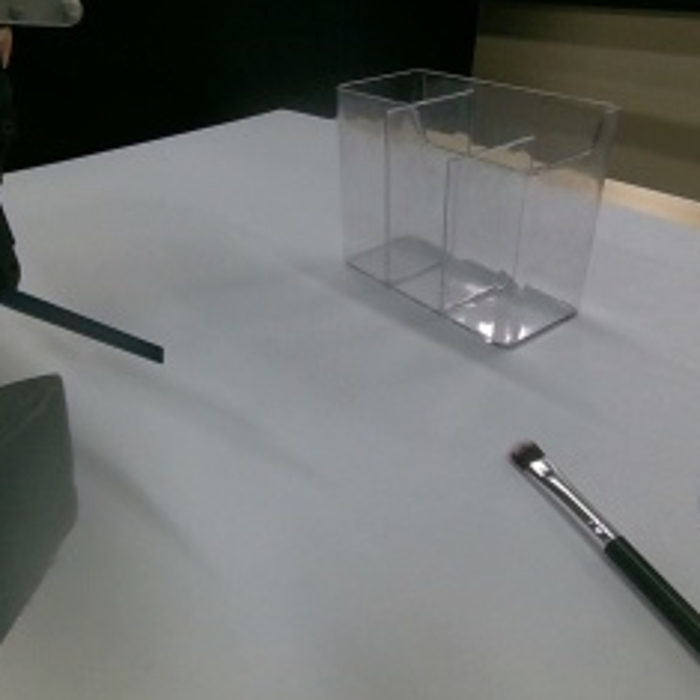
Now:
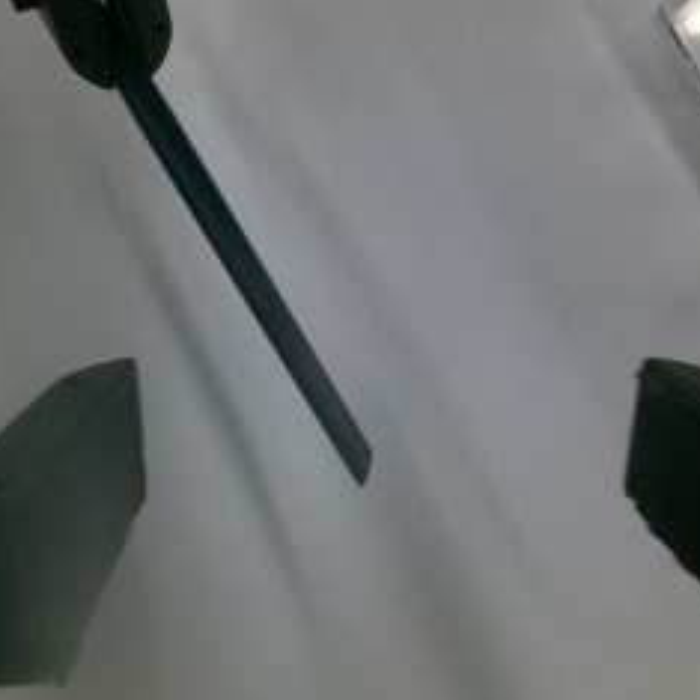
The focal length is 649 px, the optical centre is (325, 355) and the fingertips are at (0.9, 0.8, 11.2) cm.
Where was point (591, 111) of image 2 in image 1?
[320, 309]
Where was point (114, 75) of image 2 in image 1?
out of view
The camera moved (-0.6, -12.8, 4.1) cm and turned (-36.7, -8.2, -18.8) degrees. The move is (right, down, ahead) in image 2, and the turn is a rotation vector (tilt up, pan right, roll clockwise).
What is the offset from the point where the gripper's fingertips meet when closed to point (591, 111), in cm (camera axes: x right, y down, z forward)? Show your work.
Match in image 1: (320, 309)
Lens distortion: small
Corrected for the turn = (320, 309) rotated by (36.7, 8.2, 18.8) degrees = (534, -179)
Parallax in y = -179 - 111 = -290 px
Pixels from centre = -179 - 355 = -534 px
Depth = (focal length * move down - pixels from centre * move ahead) / parallax = (649 * (-12.8) - (-534) * 4.1) / (-290) = (-8307.2 - (-2189.4)) / (-290) = -6117.8 / (-290) = 21.1 cm
Right of the camera = (x - centre x) * depth / focal length = (591 - 325) * 21.1 / 649 = 8.6 cm
Down from the camera = (y - centre y) * depth / focal length = (111 - 355) * 21.1 / 649 = -7.9 cm
Offset = (right, down, depth) - fingertips = (8.6, -7.9, 21.1) - (0.9, 0.8, 11.2) = (7.7, -8.7, 9.9) cm
Would the fingertips close on that exact spot? no
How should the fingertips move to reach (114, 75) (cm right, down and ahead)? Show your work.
Match in image 1: out of view, so can't triangulate
Depth by eye ≈ 14.1 cm
Right of the camera = (x - centre x) * depth / focal length = (114 - 325) * 14.1 / 649 = -4.6 cm
Down from the camera = (y - centre y) * depth / focal length = (75 - 355) * 14.1 / 649 = -6.1 cm
Offset = (right, down, depth) - fingertips = (-4.6, -6.1, 14.1) - (0.9, 0.8, 11.2) = (-5.5, -6.9, 2.9) cm
Would the fingertips close on that exact spot? no
